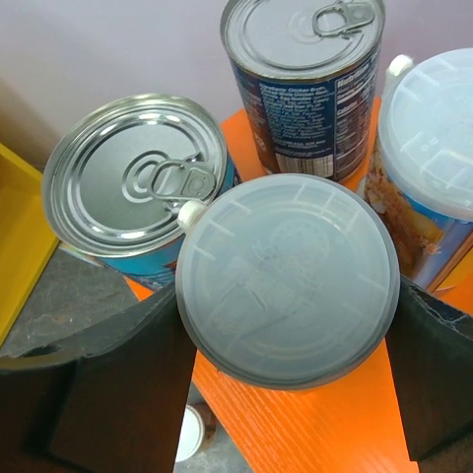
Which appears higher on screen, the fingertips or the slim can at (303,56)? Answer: In the picture, the slim can at (303,56) appears higher than the fingertips.
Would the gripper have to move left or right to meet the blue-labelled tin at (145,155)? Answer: Going by the photo, left.
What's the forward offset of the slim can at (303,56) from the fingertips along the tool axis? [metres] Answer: Something like 0.108 metres.
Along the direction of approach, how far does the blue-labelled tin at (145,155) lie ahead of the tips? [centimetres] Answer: It's 6.2 centimetres.
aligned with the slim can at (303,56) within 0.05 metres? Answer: Yes.
